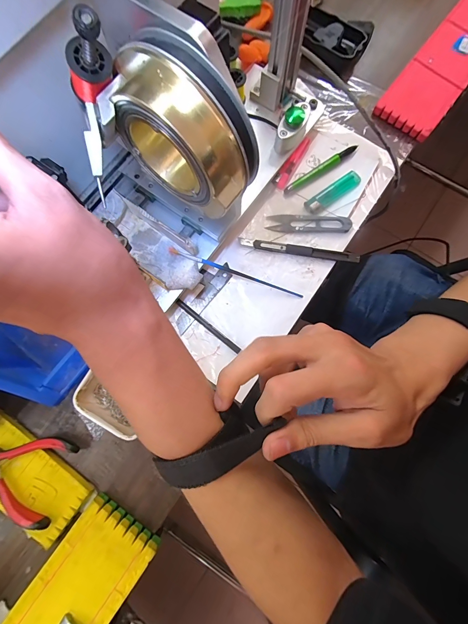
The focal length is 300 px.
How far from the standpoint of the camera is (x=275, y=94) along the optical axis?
1.216 feet

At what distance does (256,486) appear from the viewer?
0.184 meters

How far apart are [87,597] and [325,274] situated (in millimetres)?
411

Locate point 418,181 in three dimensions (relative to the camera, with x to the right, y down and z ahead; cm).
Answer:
(67.0, -47.6, 108.6)

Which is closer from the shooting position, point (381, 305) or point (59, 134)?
point (59, 134)

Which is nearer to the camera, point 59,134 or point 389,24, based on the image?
point 59,134

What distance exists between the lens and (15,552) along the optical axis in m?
0.308

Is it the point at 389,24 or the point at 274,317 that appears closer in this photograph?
the point at 274,317

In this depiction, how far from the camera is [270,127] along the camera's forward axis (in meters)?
0.383

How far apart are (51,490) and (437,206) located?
1340 mm

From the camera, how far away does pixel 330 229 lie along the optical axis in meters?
0.371

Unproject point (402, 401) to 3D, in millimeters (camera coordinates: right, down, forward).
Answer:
(104, 55, 184)

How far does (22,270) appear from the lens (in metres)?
0.123

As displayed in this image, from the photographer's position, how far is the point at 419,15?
0.462 metres

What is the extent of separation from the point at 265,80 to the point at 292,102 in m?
0.048

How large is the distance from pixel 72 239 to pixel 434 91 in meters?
0.510

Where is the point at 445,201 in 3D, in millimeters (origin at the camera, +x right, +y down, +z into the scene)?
(771, -403, 1087)

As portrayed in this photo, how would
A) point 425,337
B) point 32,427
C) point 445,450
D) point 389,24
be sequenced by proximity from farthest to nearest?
point 389,24, point 32,427, point 445,450, point 425,337

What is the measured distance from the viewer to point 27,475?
0.308 metres

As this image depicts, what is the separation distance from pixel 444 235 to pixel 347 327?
0.887 metres

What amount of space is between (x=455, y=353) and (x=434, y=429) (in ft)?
0.364

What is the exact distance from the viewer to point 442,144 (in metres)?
1.218

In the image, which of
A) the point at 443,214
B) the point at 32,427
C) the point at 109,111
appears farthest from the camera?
the point at 443,214
